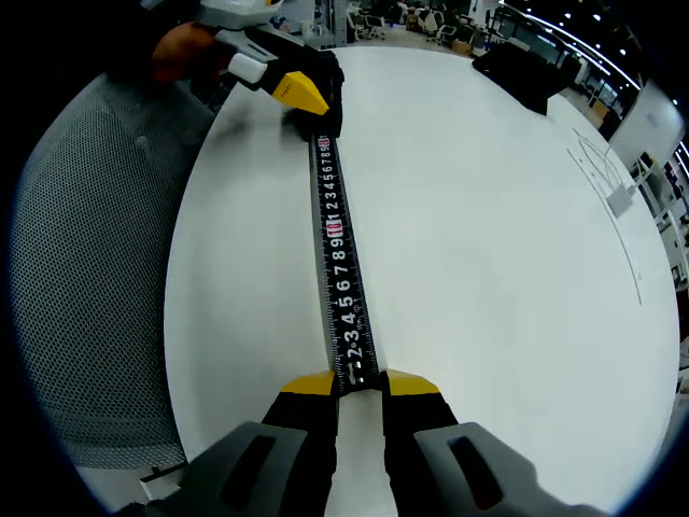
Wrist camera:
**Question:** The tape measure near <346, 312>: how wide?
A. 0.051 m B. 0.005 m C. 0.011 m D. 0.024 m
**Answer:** D. 0.024 m

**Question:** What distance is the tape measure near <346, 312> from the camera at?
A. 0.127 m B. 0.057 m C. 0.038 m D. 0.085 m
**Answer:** A. 0.127 m

